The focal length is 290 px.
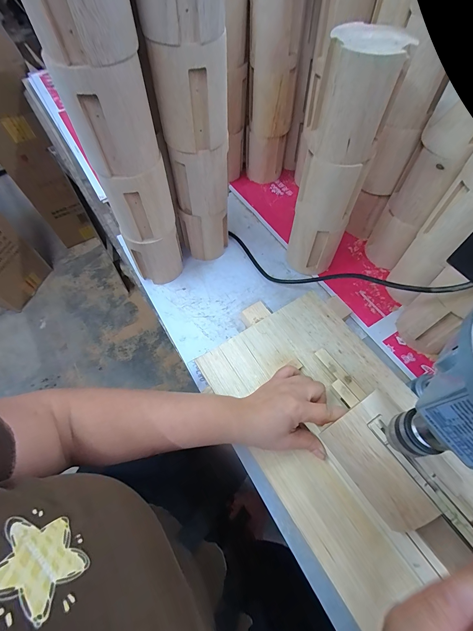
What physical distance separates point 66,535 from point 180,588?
0.087 metres

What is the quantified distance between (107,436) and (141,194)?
270mm

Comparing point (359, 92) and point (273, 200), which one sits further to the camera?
point (273, 200)

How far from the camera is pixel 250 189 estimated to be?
617 millimetres

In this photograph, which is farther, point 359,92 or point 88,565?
point 359,92

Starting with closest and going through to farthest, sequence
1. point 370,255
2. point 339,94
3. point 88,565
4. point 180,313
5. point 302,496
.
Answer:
point 88,565 → point 339,94 → point 302,496 → point 180,313 → point 370,255

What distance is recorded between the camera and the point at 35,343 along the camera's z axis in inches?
49.52

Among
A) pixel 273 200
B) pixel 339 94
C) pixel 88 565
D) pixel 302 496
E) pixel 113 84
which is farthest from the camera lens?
pixel 273 200

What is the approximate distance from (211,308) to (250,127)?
37.8 cm

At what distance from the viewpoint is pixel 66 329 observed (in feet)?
4.012

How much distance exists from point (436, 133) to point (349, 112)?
5.12 inches

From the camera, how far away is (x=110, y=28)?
0.774 ft

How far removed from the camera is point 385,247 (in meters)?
0.485

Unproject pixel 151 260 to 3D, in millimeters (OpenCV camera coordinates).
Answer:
(-131, -84, 442)

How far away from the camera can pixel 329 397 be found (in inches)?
13.99

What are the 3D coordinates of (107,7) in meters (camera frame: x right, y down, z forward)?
(-0.103, -0.247, 0.231)

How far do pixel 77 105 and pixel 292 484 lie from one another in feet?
1.462

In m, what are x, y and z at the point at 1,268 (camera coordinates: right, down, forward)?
(-0.925, -0.186, 1.132)

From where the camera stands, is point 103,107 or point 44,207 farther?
point 44,207

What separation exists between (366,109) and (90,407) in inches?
15.52

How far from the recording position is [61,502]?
0.580ft

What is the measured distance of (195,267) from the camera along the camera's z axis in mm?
508

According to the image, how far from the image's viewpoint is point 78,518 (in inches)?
6.90
